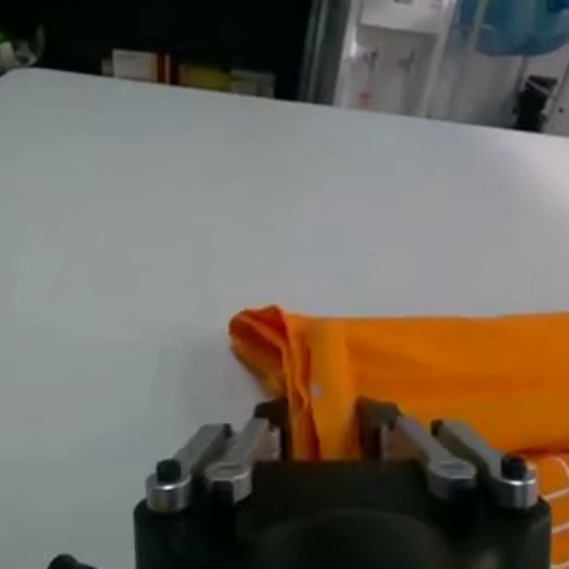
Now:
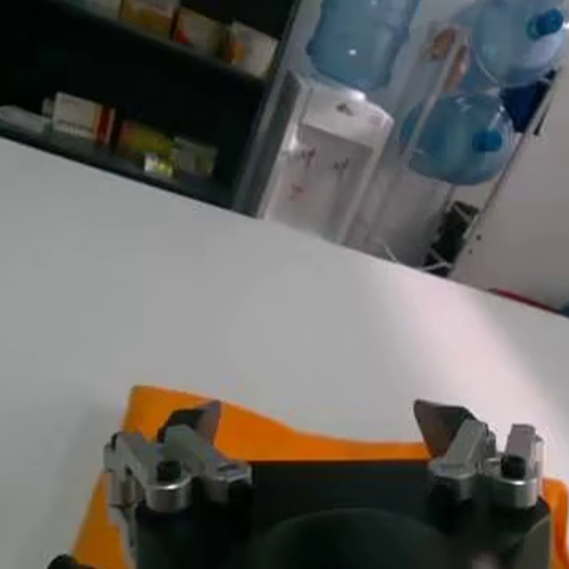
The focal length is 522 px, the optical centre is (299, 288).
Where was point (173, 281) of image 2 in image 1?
[321, 170]
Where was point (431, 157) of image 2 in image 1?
[501, 30]
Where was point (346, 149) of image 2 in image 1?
[409, 43]
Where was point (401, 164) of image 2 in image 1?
[468, 46]
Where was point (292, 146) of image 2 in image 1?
[353, 51]
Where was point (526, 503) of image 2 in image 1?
on the gripper
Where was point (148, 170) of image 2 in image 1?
hidden
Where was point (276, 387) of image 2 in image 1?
[451, 241]
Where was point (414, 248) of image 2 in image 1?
hidden
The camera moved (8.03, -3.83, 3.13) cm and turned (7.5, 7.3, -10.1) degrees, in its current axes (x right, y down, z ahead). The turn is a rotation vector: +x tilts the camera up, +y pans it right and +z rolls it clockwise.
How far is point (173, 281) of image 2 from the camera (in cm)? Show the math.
Match in image 1: (321, 170)
Lens distortion: small
Without the rotation = (321, 170) rotated by (-7.5, -7.3, 10.1) degrees = (269, 240)
Disparity in x = 269 − 173 = 96 px
Pixels from centre = 269 − 299 = -30 px
Depth = (focal length × move right − pixels from centre × move ahead) / disparity = (522 × 8.03 − (-30) × 3.13) / 96 = (4191.66 − (-93.9)) / 96 = 4285.56 / 96 = 44.6 cm
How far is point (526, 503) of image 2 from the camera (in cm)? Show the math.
Match in image 1: it moves with the camera, so can't triangulate
Depth ≈ 16.0 cm
